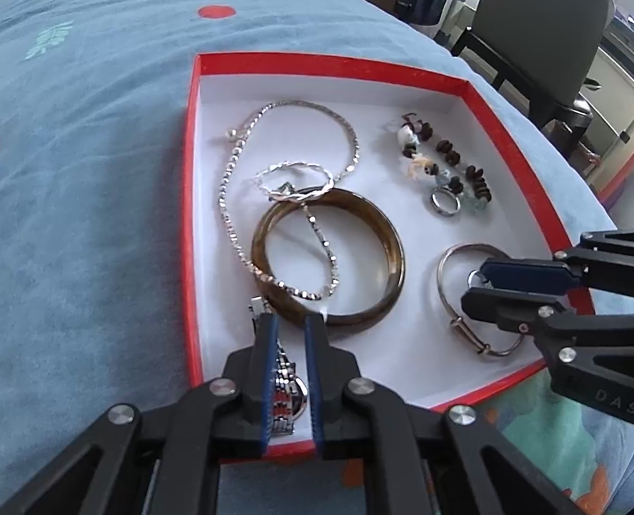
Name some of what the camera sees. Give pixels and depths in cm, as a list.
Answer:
- silver metal wristwatch (288, 390): 12.0 cm
- blue patterned bedspread (54, 89): 17.3 cm

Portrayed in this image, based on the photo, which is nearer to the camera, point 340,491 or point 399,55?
point 340,491

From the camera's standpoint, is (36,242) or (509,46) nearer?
(36,242)

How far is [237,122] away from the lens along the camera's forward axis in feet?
0.623

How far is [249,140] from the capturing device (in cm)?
18.5

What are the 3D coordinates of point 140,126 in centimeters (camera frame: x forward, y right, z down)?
(17.1, -10.8, -8.0)

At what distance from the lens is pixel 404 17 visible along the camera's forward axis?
1.245 meters

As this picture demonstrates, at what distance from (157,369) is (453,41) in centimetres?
195.3

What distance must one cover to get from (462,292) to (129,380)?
0.535 ft

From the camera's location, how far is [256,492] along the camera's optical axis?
100mm

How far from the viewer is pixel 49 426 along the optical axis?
85mm

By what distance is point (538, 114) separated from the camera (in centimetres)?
70.3

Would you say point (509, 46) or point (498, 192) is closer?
point (498, 192)

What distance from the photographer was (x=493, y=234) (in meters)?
0.191

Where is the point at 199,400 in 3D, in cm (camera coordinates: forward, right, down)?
(7.2, -2.8, 3.6)

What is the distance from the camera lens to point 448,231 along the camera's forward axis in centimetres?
18.4

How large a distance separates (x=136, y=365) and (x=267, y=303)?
6.1 cm

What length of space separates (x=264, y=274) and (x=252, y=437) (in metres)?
0.078
